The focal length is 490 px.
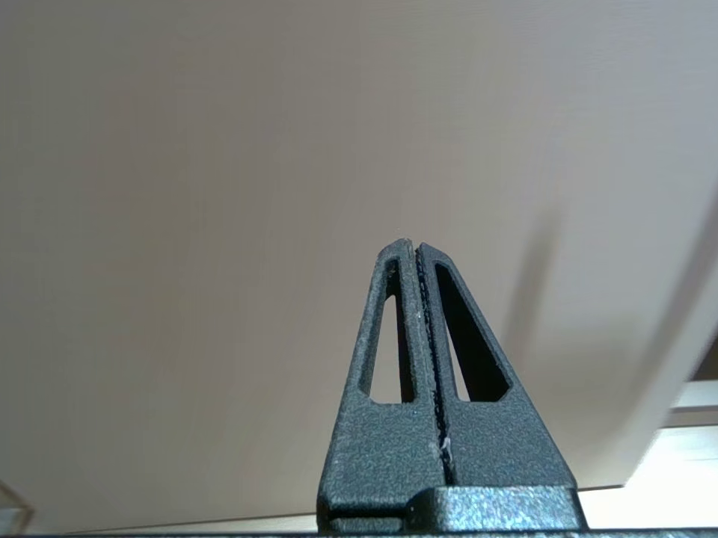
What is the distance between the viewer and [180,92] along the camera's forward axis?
36.0 centimetres

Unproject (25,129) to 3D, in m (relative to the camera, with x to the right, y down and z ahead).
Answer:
(-0.258, -0.108, 0.381)

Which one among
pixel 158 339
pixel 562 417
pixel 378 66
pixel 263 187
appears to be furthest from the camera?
pixel 562 417

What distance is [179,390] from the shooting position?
584mm

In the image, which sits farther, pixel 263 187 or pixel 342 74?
pixel 263 187

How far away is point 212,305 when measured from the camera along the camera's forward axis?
19.55 inches

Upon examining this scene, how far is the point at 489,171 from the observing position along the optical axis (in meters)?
0.402

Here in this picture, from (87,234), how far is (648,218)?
506 millimetres

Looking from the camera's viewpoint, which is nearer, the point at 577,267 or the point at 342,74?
the point at 342,74

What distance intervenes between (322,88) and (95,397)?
1.555 ft

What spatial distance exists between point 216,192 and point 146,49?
0.385 ft

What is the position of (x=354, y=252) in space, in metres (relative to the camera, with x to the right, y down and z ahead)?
(-0.005, -0.015, 0.454)

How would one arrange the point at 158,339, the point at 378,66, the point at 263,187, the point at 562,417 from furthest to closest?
the point at 562,417 > the point at 158,339 > the point at 263,187 > the point at 378,66

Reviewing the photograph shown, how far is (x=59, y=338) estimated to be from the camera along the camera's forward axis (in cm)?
52.9

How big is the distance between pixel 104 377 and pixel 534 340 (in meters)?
0.496

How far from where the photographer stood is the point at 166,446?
66.0 cm

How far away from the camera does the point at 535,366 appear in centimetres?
56.3

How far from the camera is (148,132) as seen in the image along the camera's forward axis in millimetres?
381

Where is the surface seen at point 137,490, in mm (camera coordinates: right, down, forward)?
(-339, 339, 740)

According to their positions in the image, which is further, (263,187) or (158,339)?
(158,339)

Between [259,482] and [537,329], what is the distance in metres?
0.475

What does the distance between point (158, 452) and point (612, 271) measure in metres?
0.618

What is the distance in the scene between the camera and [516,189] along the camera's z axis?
0.413 m
